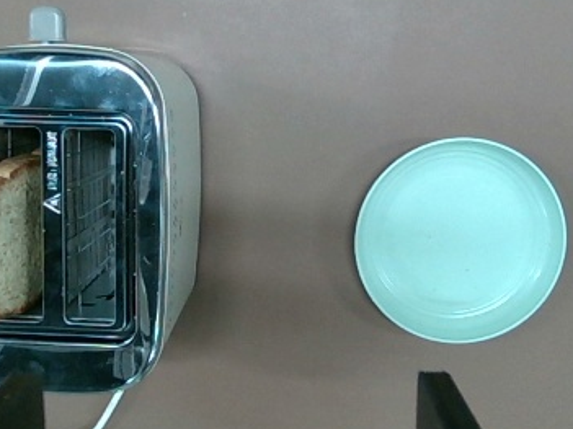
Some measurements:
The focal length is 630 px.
1. Name the horizontal side of the gripper, as seen in the picture, where the toaster is.
left
2. After the gripper moves 200 mm in its pointing direction, are the fingertips beyond the point level with the toaster? Reply YES or NO.
NO
